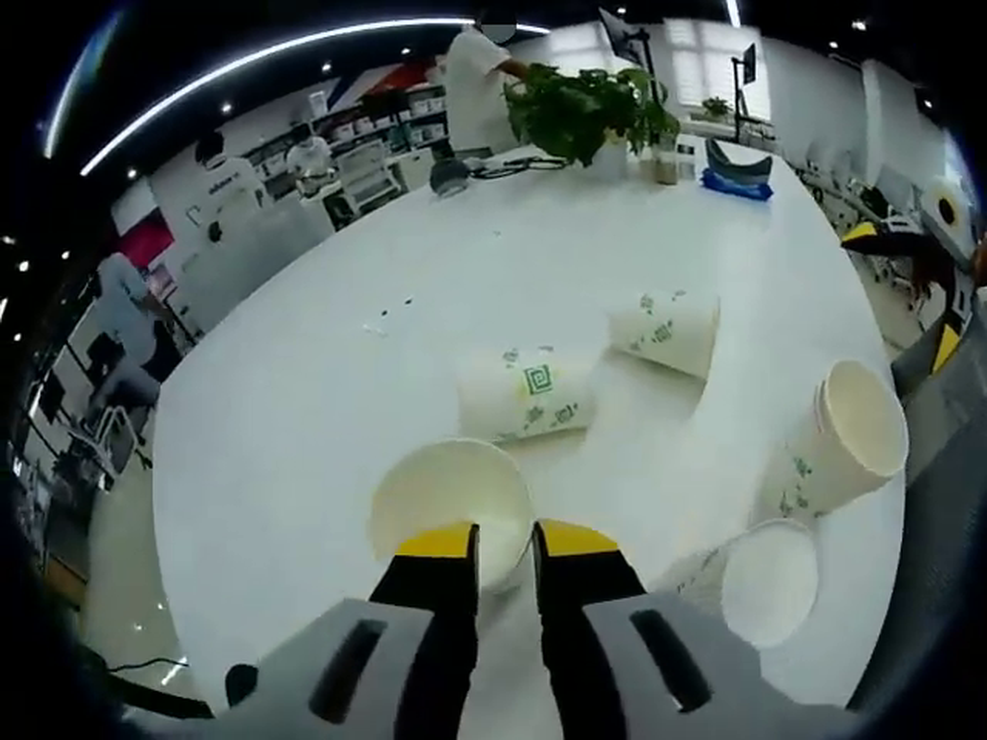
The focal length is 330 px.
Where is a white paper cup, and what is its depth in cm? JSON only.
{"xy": [518, 393], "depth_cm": 20.2}
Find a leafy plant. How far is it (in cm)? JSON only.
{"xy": [563, 114], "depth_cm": 51.2}
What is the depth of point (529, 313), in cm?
34.6
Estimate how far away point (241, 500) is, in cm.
24.7
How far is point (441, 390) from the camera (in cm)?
29.5
